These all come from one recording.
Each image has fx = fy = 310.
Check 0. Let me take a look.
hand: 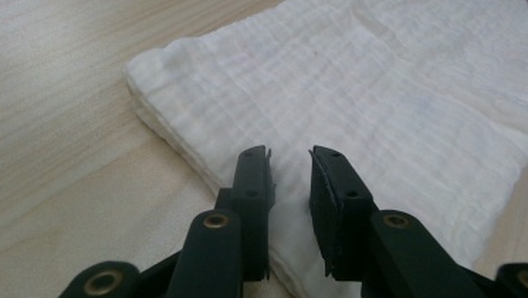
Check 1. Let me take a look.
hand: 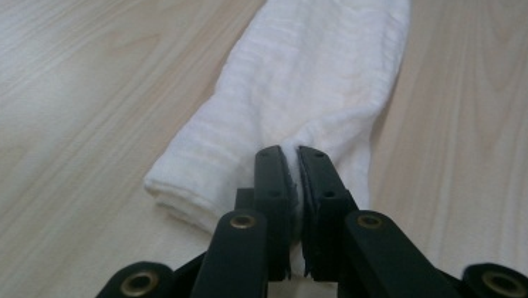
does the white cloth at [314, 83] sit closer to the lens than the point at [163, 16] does yes
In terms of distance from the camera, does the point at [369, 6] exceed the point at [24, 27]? yes
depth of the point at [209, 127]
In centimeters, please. 10.9 centimetres
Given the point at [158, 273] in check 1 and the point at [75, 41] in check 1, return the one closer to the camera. the point at [158, 273] in check 1
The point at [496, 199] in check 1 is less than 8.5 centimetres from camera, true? no
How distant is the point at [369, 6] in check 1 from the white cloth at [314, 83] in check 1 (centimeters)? 7.8 centimetres
